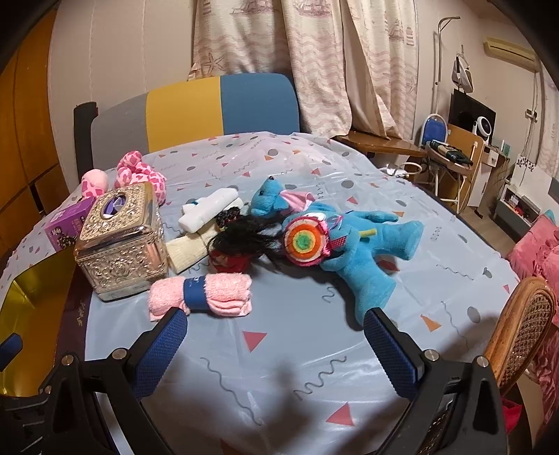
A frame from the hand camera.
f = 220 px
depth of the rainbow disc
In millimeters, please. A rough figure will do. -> The depth is 261 millimeters.
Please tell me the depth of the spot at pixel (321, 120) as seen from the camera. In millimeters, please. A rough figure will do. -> That's 957 millimeters.
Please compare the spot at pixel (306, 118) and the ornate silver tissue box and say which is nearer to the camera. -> The ornate silver tissue box is closer.
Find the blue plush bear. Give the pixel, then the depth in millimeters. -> (363, 242), 256 millimeters
